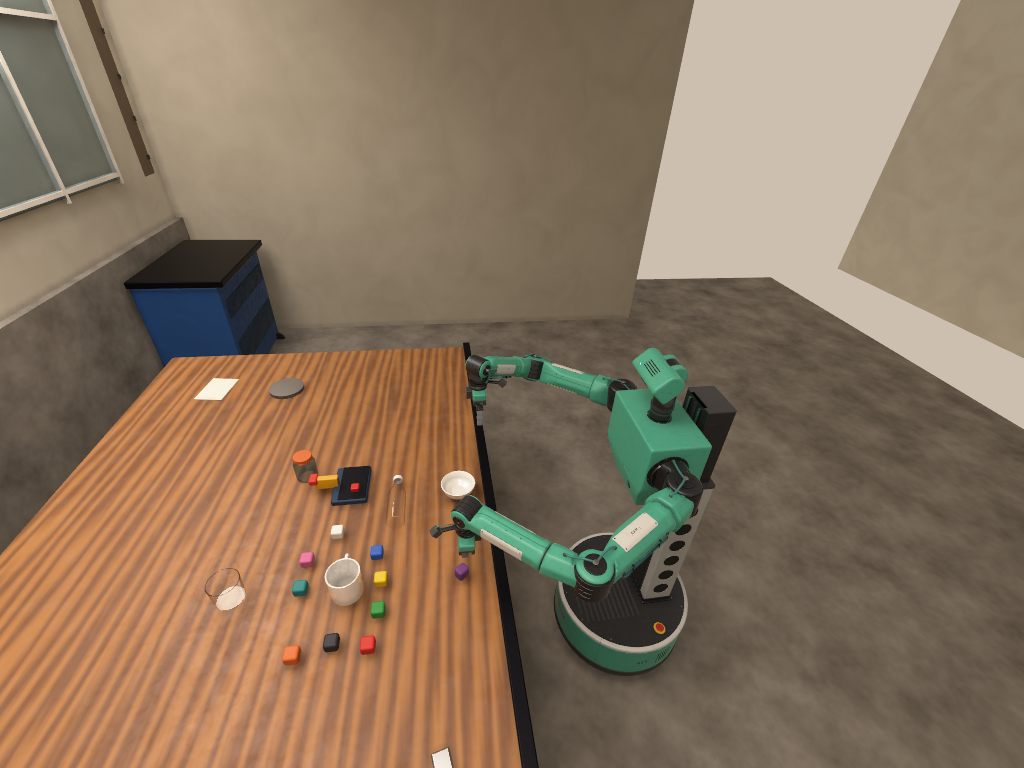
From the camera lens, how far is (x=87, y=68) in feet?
9.398

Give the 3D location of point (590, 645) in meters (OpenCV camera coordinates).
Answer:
(0.327, 1.091, 1.905)

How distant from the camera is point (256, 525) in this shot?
1606mm

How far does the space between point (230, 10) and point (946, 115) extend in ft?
23.709

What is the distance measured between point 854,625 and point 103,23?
571.1cm

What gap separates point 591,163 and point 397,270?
6.583 feet

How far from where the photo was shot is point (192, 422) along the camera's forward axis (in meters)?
2.042

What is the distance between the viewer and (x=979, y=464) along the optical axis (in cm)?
326.0

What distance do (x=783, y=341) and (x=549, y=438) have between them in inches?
118.99

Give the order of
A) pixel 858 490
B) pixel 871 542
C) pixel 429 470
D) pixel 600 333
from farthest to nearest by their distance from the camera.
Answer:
pixel 600 333 → pixel 858 490 → pixel 871 542 → pixel 429 470

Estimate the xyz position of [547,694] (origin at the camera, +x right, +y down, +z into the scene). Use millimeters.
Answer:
(149, 1307, 1923)

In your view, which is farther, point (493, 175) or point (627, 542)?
point (493, 175)

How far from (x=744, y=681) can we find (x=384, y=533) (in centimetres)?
170.6

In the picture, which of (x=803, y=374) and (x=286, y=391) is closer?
(x=286, y=391)

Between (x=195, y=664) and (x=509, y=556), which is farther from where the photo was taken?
(x=509, y=556)

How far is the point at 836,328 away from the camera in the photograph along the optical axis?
502.7 cm

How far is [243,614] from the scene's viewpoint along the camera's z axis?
1346 millimetres

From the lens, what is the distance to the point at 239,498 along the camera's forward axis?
1701 millimetres

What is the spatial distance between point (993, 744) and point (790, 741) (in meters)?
0.836

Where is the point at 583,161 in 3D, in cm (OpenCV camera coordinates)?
(63.0, -195.9, 402.1)

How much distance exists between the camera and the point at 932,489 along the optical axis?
303.1 centimetres

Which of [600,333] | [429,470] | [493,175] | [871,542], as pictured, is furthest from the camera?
[600,333]

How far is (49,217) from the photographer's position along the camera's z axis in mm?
2523
